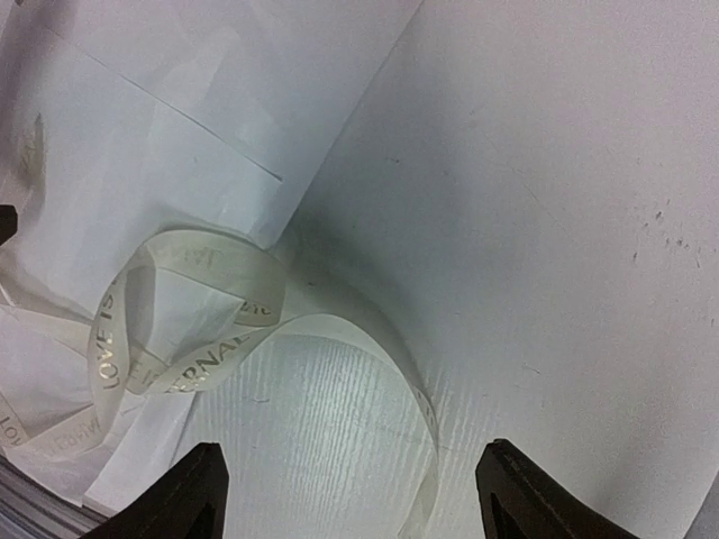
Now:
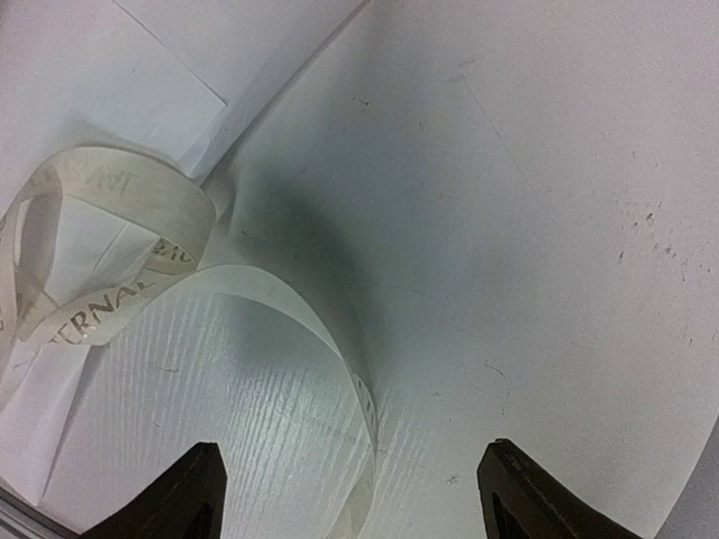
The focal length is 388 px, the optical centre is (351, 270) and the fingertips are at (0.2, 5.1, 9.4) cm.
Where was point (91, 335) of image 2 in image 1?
[201, 384]
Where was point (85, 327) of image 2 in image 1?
[197, 379]
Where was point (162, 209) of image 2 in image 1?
[245, 279]
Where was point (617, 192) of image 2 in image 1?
[626, 200]
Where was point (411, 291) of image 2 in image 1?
[453, 313]
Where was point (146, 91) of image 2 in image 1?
[211, 177]
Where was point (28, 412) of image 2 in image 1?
[139, 450]
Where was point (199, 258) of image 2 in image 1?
[279, 313]
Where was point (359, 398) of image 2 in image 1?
[419, 406]
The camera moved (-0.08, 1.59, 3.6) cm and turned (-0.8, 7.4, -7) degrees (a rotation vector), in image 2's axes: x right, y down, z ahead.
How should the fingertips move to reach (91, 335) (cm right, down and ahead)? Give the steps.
Same point in image 1: (201, 384)
Lens distortion: too large to triangulate
Depth by eye ≈ 11.5 cm
Right of the camera ≈ -9.2 cm
Down from the camera ≈ 2.3 cm
From the fingertips = (right, down, depth) - fingertips = (-9.2, 2.3, 11.5) - (0.2, 5.1, 9.4) = (-9.4, -2.8, 2.1) cm
Would closing now pinch that exact spot? no
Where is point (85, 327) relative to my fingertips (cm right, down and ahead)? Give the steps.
Same point in image 1: (197, 379)
Lens distortion: too large to triangulate
Depth by eye ≈ 11.3 cm
Right of the camera ≈ -9.3 cm
Down from the camera ≈ 2.0 cm
From the fingertips = (right, down, depth) - fingertips = (-9.3, 2.0, 11.3) - (0.2, 5.1, 9.4) = (-9.5, -3.1, 1.9) cm
Would closing now pinch that exact spot? no
